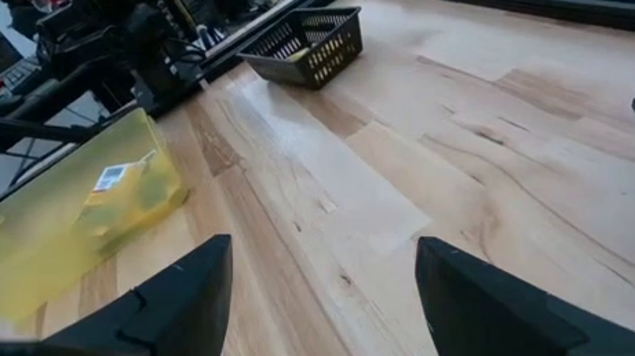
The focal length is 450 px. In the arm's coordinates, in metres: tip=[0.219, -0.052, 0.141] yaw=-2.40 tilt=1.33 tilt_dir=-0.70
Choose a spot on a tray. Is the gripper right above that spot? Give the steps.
Tray: at (69, 223)
Where the gripper would land: below the picture
Gap right in the picture ≈ -0.310 m
Gap up in the picture ≈ 0.262 m
Picture right, in the arm's axes = (cos(yaw), sin(yaw)) = (cos(-2.40), sin(-2.40)) = (-0.737, -0.675)
Picture up, in the arm's axes = (-sin(yaw), cos(yaw)) = (0.675, -0.737)
Move = gap right × picture right + gap up × picture up = -0.310 × (-0.737, -0.675) + 0.262 × (0.675, -0.737) = (0.405, 0.016) m
Target = tip + move = (0.219, -0.052) + (0.405, 0.016) = (0.624, -0.036) m
Length of the move = √(0.405² + 0.016²) = 0.405 m
Lined up (within 0.02 m)? 0.405 ≥ 0.02, so no
